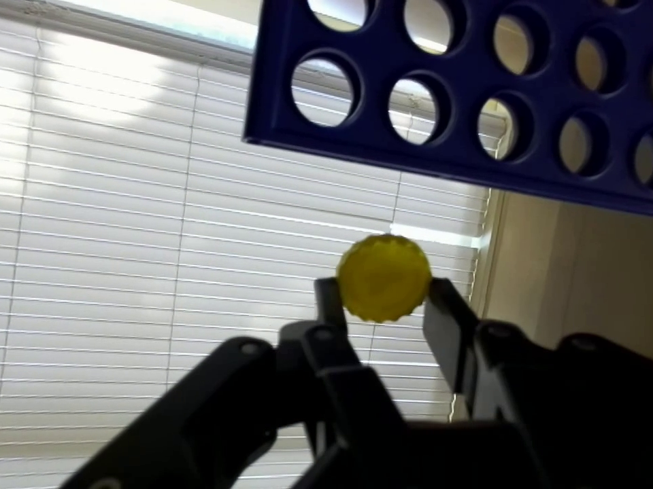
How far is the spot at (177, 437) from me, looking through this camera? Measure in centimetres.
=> 8.9
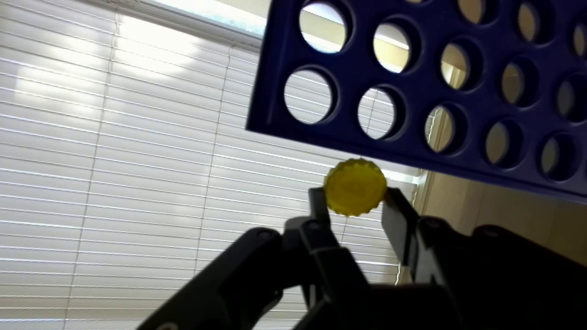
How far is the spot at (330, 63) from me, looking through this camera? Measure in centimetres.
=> 15.0
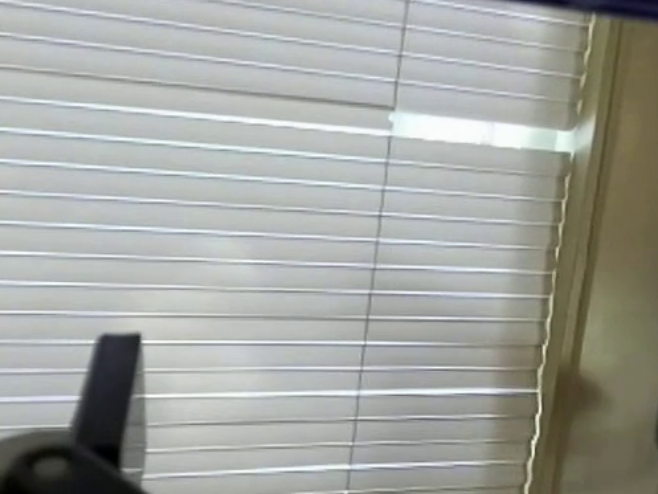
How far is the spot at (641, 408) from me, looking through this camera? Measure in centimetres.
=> 90.4
